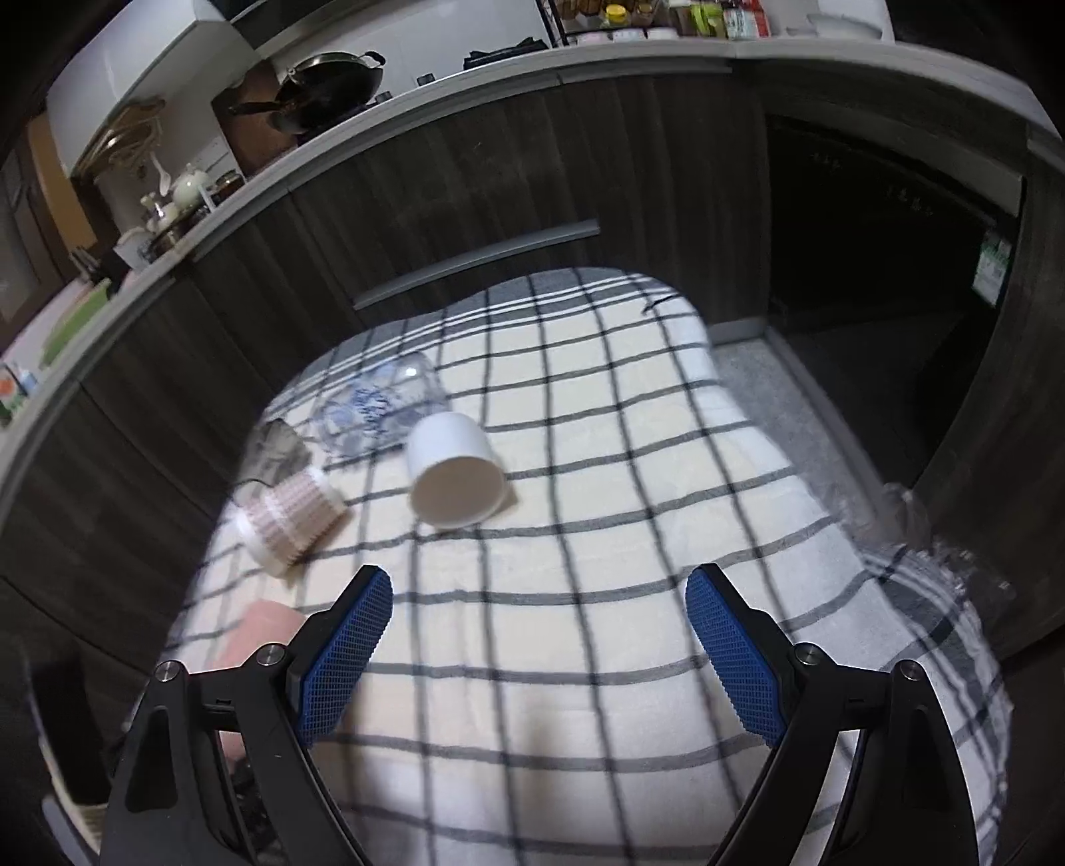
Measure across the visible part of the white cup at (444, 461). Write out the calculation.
Physical size ≈ 8.4 cm
Edges: (423, 418), (474, 524)
Apparent size = √((474 - 423)² + (524 - 418)²) = 118 px
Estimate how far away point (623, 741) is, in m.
0.174
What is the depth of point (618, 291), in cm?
44.5
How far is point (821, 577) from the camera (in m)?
0.182
